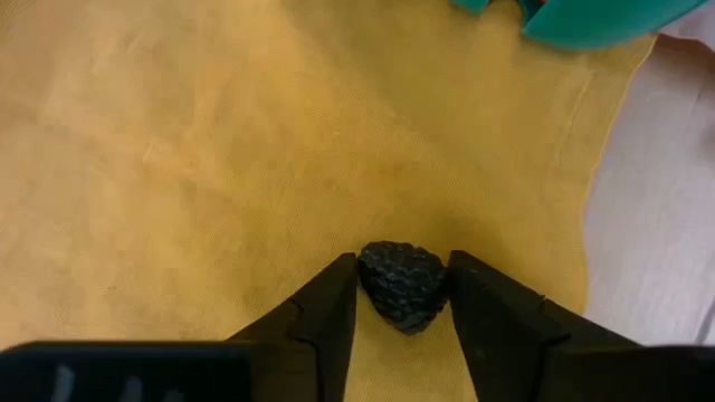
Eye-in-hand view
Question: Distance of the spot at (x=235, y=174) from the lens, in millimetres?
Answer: 114

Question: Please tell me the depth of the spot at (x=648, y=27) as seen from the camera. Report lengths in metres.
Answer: 0.097

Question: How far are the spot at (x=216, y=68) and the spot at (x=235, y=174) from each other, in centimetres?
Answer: 3.7

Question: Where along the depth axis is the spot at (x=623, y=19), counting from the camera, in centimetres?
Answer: 9.3

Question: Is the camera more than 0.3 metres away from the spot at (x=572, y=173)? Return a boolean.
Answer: false

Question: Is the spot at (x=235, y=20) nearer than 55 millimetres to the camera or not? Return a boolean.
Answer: false

